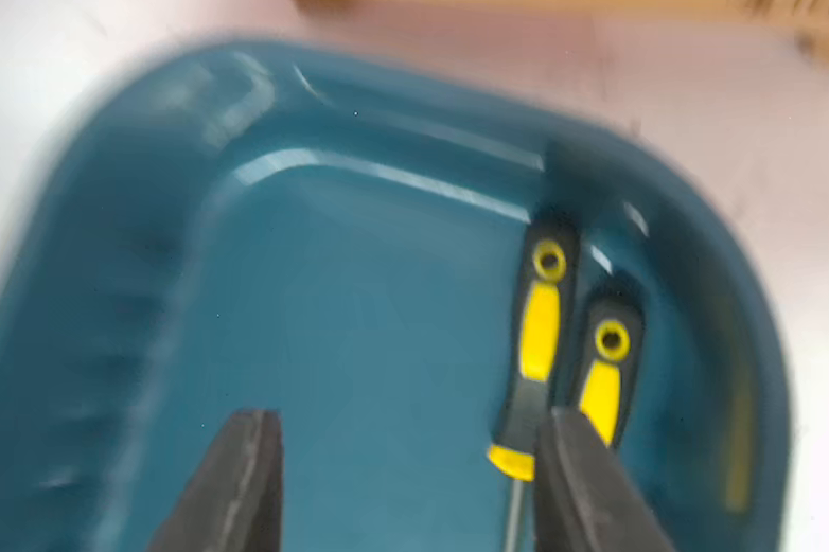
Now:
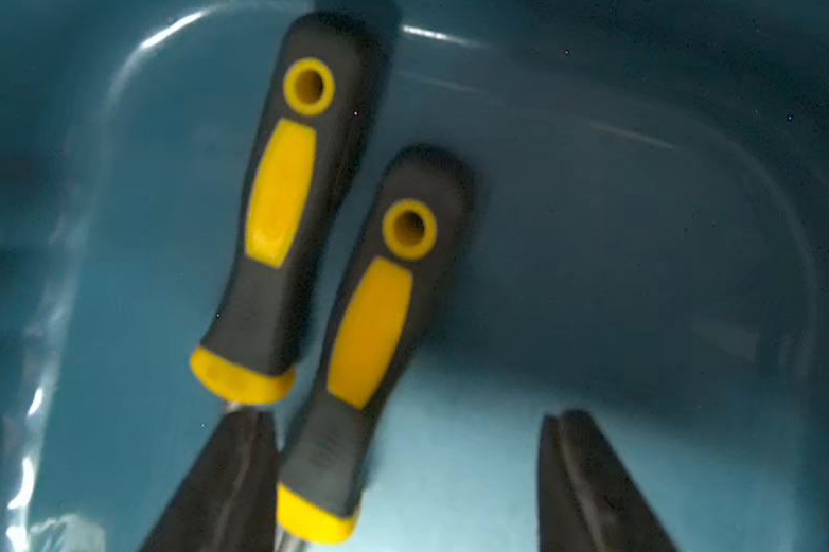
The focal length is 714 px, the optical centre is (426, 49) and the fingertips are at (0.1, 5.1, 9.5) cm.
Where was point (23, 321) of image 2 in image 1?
[145, 347]
